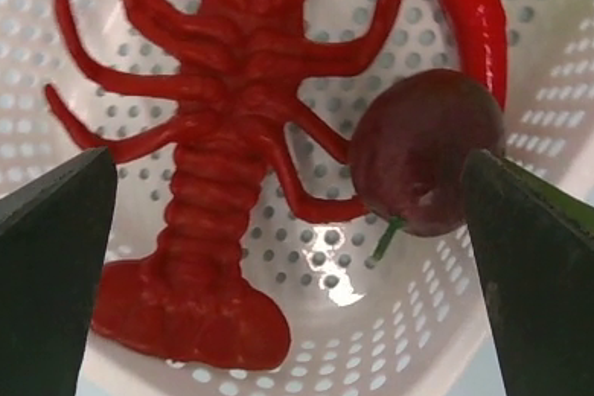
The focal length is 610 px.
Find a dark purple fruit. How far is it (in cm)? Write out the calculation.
Position in the image: (416, 137)
Edge pixels: (352, 178), (505, 137)
Size in the image = sqrt((505 - 352)**2 + (178 - 137)**2) = 158 px
Real size ~ 5.8 cm
Depth = focal length * real size / size in the image = 610 * 5.8 / 158 = 22.4 cm
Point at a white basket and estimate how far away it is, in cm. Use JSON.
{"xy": [386, 337], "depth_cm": 25.7}
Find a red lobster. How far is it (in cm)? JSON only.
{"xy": [182, 305], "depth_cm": 24.1}
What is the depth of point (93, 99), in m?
0.308
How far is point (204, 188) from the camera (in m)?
0.258
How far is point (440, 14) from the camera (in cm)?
28.5
